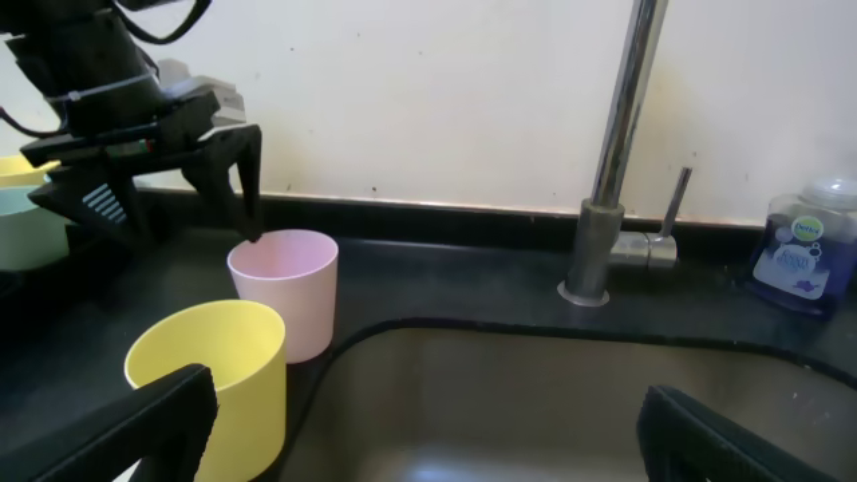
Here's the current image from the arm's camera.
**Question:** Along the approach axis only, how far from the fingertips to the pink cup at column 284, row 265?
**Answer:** About 0.216 metres

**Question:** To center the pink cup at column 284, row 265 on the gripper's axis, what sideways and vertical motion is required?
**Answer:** 0.114 metres to the left, 0.101 metres down

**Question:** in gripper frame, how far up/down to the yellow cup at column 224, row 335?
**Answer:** 0.097 metres down

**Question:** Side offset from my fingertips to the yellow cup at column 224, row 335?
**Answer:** 0.124 metres to the left

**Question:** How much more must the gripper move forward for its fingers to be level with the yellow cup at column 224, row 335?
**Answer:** About 0.129 metres

